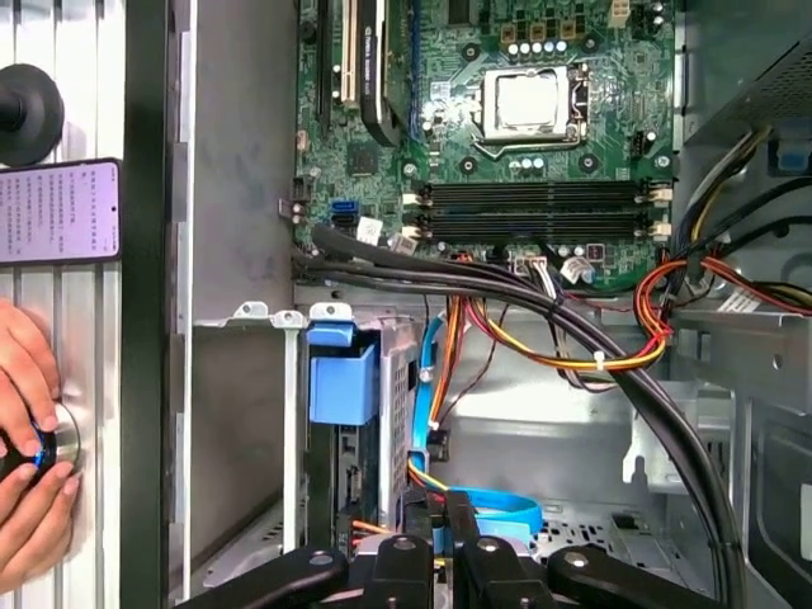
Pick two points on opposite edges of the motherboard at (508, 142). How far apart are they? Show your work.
Physical size ≈ 24.1 cm
Endpoints: (297, 139), (672, 145)
Apparent size = √((672 − 297)² + (145 − 139)²) = 375 px
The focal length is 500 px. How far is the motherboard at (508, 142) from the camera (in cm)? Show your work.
Distance from the camera = focal length × physical size / apparent size = 500 × 24.1 / 375 = 32.1 cm
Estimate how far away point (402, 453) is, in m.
0.24
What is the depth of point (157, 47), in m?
0.19
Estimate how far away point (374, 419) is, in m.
0.21
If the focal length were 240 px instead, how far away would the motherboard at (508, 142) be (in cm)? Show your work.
Distance from the camera = focal length × physical size / apparent size = 240 × 24.1 / 375 = 15.4 cm
